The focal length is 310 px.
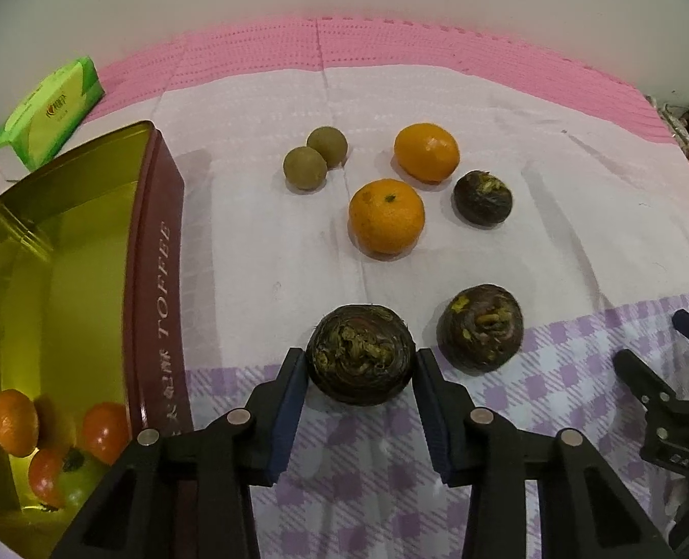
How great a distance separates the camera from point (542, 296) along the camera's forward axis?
154 millimetres

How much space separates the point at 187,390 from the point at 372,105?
222mm

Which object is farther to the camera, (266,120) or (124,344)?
(266,120)

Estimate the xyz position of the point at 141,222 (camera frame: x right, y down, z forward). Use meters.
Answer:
(-0.086, -0.024, 0.112)

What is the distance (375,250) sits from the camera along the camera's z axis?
0.152 metres

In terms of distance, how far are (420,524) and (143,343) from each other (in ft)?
0.451

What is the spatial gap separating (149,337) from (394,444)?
0.363ft

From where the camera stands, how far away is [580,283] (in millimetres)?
157

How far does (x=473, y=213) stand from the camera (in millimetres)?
163

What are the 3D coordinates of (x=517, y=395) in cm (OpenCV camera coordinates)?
(8.5, 5.8, 13.2)

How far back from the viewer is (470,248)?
164 mm

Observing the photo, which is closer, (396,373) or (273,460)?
(273,460)

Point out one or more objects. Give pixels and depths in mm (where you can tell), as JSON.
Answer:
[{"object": "green tissue pack", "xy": [49, 114]}, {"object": "open gold toffee tin", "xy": [156, 257], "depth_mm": 124}, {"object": "dark mangosteen", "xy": [361, 361], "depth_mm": 103}]

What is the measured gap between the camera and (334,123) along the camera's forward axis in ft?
0.659

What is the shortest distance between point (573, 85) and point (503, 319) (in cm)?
39.7

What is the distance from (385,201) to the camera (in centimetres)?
14.1

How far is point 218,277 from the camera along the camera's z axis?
0.151m
